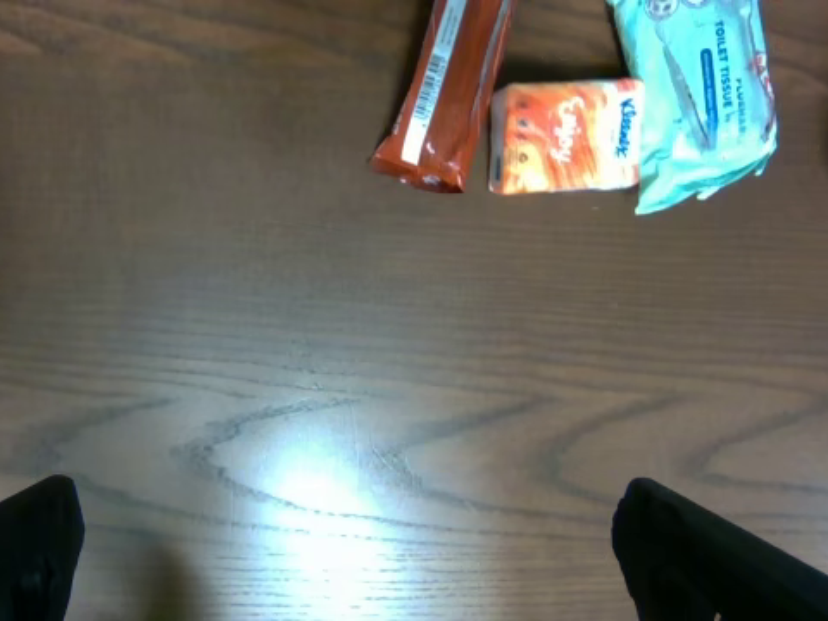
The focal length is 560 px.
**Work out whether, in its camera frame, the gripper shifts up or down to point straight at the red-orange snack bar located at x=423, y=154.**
up

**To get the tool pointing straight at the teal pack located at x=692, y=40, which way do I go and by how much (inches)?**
6.6 to the right / 2.8 up

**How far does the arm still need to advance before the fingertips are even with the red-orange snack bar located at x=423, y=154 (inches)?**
8.7

